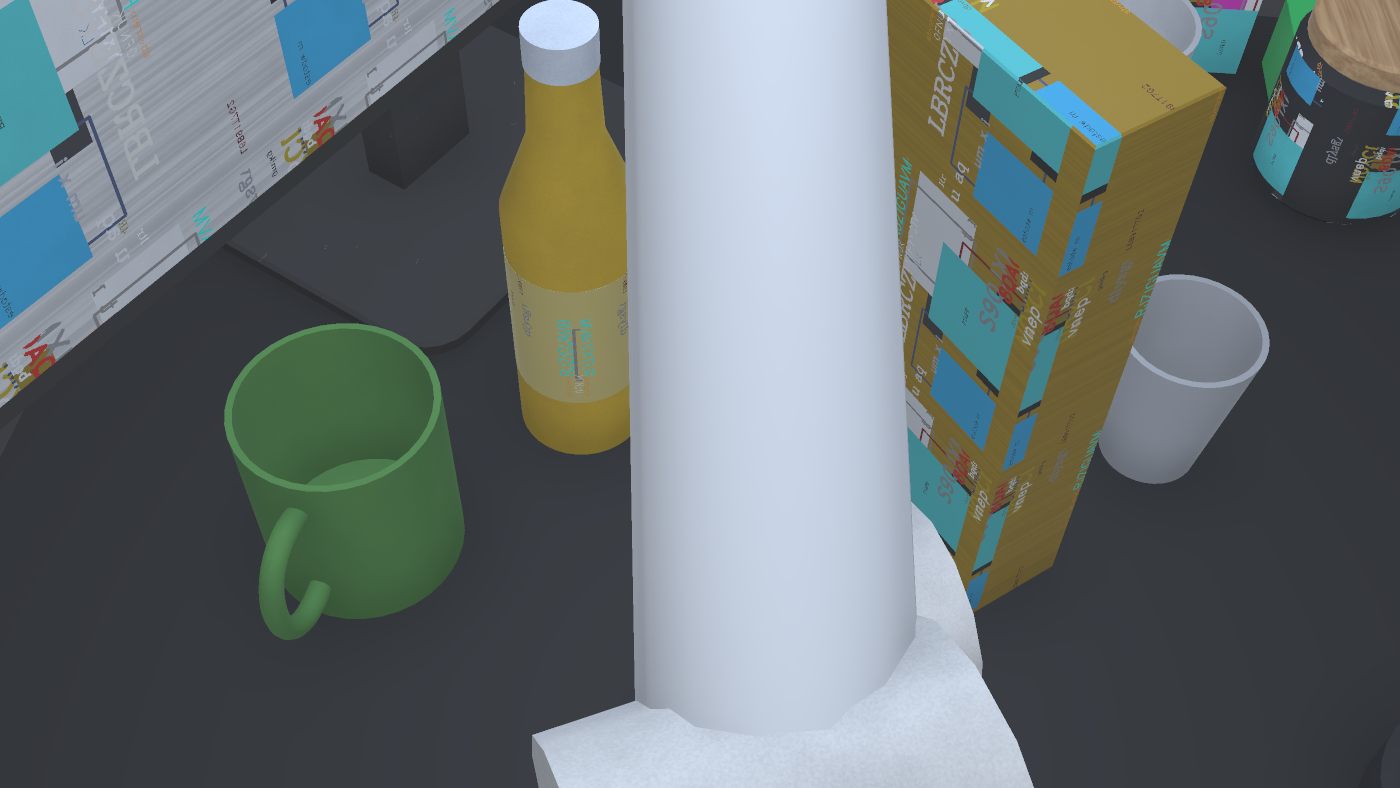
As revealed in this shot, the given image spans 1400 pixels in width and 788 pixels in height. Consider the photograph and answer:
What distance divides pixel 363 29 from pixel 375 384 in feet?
0.56

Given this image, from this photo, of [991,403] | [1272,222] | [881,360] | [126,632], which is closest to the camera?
[881,360]

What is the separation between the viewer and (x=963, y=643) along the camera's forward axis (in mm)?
537

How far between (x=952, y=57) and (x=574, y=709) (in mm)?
317

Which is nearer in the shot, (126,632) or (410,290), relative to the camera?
(126,632)

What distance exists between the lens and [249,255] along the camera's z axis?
2.662 feet

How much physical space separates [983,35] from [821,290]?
0.21m

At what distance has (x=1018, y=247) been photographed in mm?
529

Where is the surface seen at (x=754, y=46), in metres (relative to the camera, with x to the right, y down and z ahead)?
(0.012, -0.076, 0.341)

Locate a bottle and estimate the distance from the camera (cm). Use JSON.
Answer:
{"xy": [567, 240], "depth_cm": 63.5}

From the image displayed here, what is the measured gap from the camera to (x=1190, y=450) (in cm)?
71.8

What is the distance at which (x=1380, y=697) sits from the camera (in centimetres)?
67.4

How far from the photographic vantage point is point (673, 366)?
33.7 cm

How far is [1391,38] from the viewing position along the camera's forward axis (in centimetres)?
78.4

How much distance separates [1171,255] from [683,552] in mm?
578

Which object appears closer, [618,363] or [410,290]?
[618,363]

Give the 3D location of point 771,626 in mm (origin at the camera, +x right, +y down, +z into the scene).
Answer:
(15, 47, 319)

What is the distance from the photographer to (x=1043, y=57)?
49.8cm
